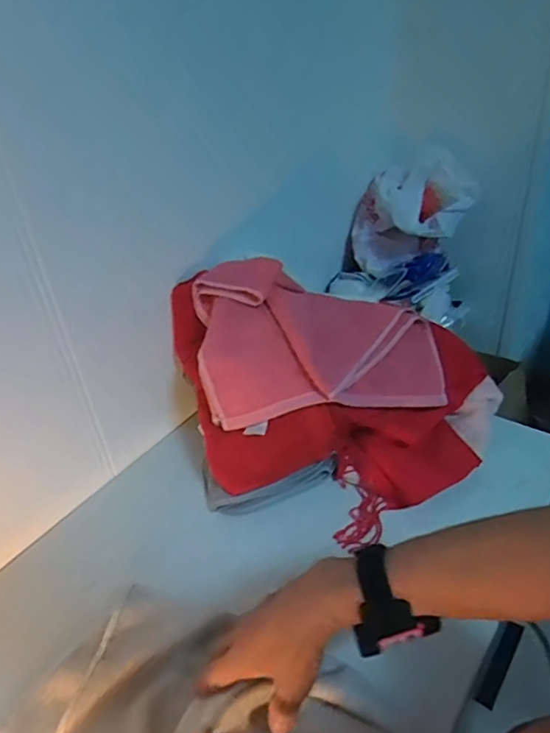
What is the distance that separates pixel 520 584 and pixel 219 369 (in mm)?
426

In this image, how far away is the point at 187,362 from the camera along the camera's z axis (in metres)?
0.792

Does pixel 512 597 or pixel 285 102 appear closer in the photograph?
pixel 512 597

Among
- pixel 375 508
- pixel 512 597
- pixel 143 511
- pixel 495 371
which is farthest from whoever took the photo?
pixel 495 371

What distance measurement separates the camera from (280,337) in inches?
27.45

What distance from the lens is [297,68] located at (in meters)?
1.007

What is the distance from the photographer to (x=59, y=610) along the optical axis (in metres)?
0.684

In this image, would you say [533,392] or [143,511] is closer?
[143,511]

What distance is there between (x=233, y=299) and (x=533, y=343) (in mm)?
853

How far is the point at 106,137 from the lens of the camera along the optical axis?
1195mm

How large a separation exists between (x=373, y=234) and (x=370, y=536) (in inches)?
23.71

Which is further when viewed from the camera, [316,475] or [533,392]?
[533,392]

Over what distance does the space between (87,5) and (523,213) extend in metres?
0.874

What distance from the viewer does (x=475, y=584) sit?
1.211ft

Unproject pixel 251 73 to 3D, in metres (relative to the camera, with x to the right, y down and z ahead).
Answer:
(-0.047, -0.584, 1.081)

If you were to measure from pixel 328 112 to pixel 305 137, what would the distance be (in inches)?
3.48

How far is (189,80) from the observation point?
3.758ft

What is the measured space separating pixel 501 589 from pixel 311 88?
3.086ft

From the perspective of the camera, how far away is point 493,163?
3.224 feet

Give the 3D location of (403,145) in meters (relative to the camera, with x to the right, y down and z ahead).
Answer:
(0.245, -0.423, 1.044)

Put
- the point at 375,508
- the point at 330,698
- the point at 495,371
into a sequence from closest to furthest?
1. the point at 330,698
2. the point at 375,508
3. the point at 495,371

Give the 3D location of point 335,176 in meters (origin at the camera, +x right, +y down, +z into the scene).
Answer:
(0.122, -0.386, 1.106)

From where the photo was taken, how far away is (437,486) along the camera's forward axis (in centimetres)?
69.2
